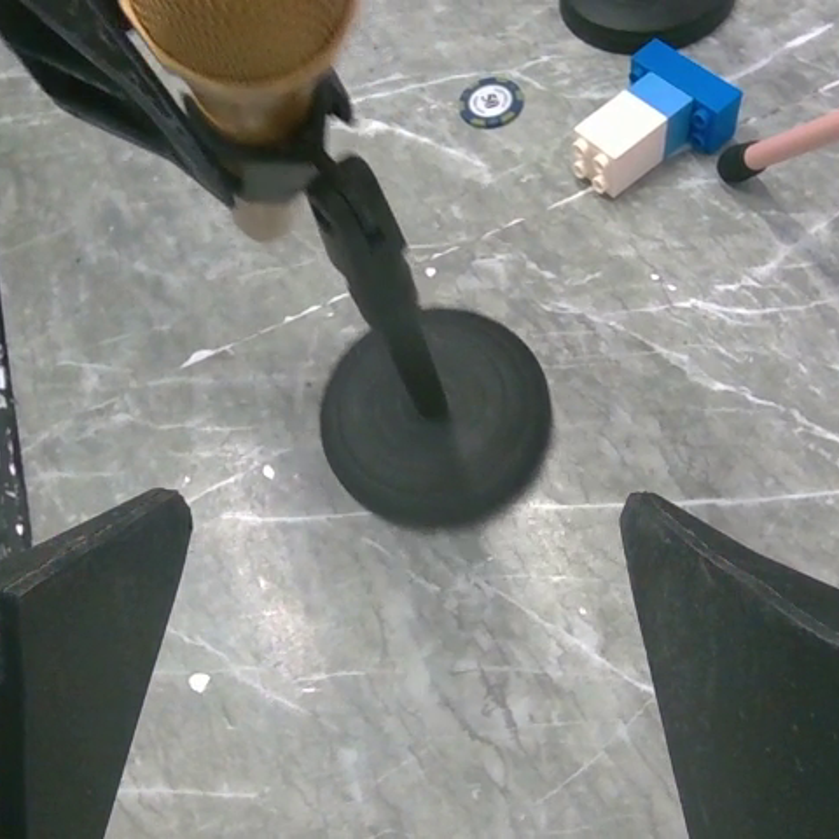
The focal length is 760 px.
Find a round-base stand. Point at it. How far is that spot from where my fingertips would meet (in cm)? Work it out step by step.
Where the fingertips would meet: at (398, 512), depth ~ 14.9 cm
Round-base stand: at (437, 472), depth ~ 36.6 cm
Ahead = object depth - fingertip depth = 36.6 - 14.9 = 21.7 cm
Right of the fingertips ~ 1.0 cm
Down from the fingertips ~ 0.8 cm
Straight-line distance = sqrt(ahead**2 + right**2 + down**2) = sqrt(21.7**2 + 1.0**2 + 0.8**2) = 21.7 cm
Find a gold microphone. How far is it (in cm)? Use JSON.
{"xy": [252, 51], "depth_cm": 15.2}
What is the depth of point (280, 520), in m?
0.383
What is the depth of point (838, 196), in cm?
40.1
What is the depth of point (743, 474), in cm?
35.0
